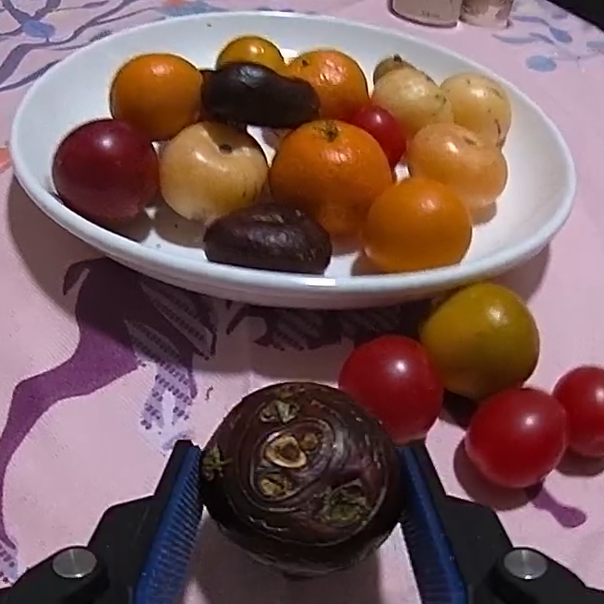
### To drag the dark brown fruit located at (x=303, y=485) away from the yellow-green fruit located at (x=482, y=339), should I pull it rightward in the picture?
no

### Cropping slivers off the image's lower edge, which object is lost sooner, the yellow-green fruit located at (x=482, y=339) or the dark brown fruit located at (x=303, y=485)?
the dark brown fruit

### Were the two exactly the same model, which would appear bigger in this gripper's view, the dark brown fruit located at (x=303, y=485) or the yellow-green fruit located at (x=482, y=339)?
the dark brown fruit

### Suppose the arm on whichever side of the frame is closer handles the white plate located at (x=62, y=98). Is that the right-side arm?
no

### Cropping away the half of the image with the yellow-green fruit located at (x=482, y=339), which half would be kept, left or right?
left

